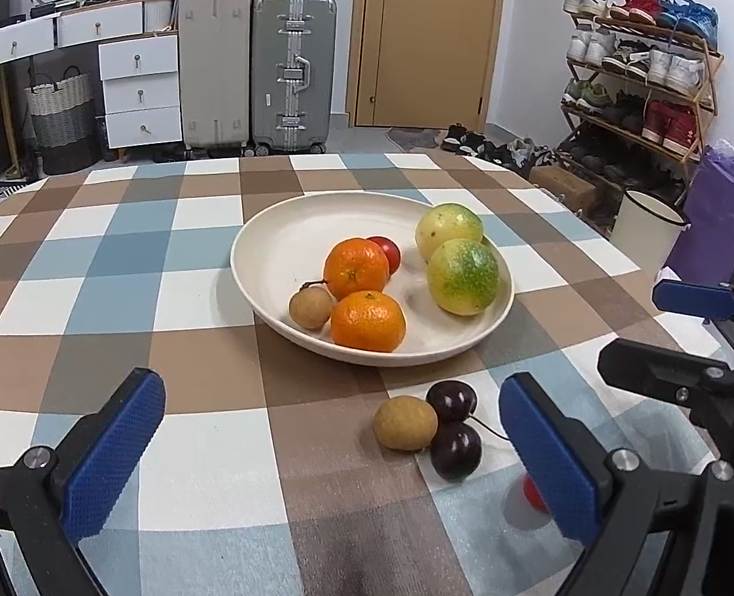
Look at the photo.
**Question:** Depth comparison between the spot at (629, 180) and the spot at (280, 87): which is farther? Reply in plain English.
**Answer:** The spot at (280, 87) sits farther back.

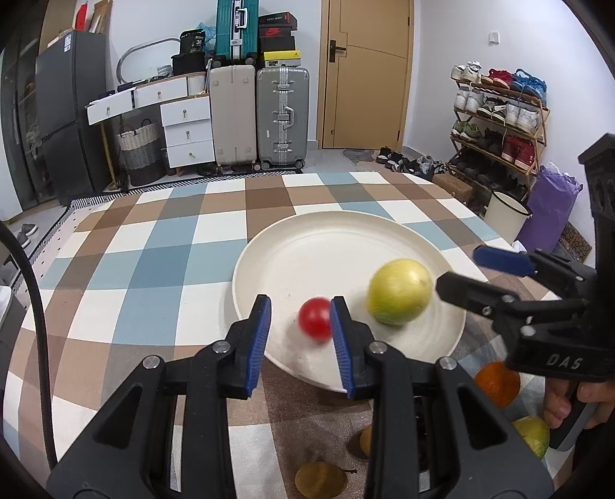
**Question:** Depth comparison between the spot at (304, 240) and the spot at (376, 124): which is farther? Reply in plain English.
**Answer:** The spot at (376, 124) sits farther back.

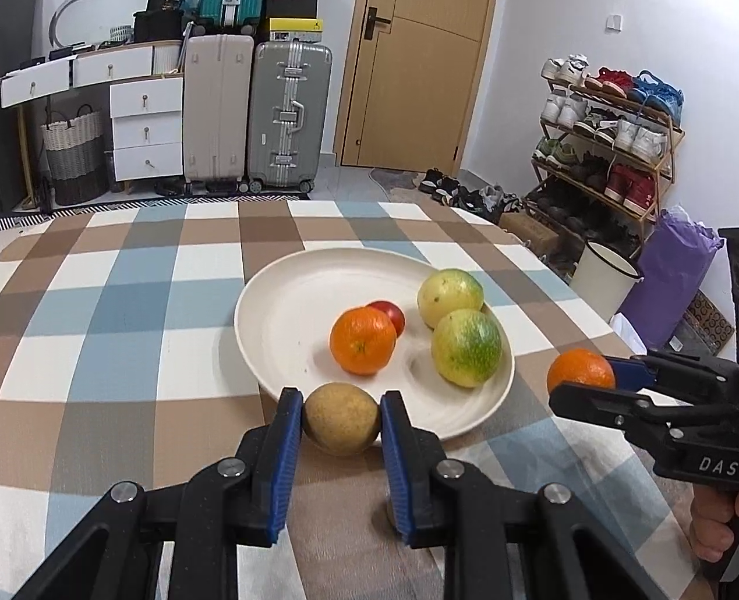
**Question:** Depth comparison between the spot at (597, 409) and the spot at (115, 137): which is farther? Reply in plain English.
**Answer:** The spot at (115, 137) sits farther back.

